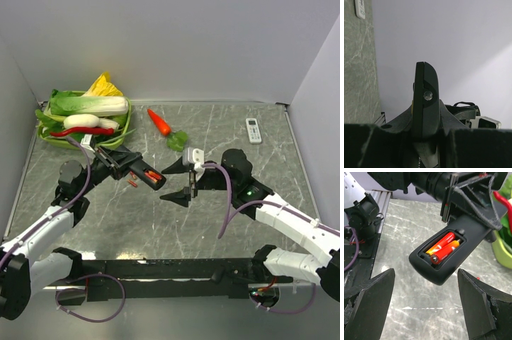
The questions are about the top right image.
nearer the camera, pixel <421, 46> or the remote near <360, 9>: the remote near <360, 9>
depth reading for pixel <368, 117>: 633 mm
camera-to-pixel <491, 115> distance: 906 mm
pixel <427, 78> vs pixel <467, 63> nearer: pixel <427, 78>
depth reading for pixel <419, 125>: 69 mm
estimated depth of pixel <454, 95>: 852 mm
